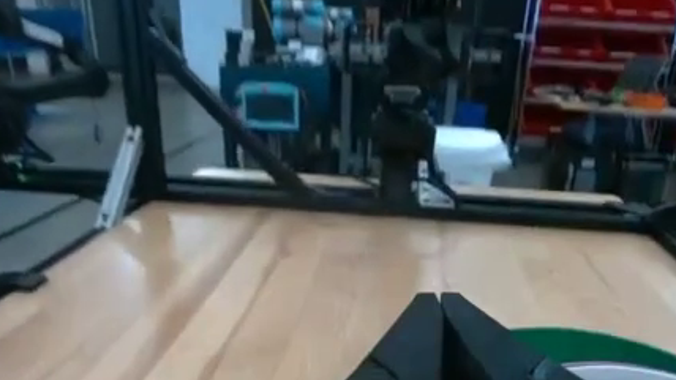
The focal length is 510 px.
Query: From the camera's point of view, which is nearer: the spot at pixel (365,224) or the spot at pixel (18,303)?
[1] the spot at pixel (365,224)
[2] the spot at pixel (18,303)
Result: [2] the spot at pixel (18,303)
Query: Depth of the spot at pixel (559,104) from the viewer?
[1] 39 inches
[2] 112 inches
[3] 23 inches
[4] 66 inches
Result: [2] 112 inches
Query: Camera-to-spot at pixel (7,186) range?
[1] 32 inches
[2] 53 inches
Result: [1] 32 inches
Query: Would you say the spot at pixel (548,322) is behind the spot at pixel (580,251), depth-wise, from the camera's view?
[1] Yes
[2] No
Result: [2] No
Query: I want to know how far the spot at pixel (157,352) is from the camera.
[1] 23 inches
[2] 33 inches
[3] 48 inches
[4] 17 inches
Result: [4] 17 inches
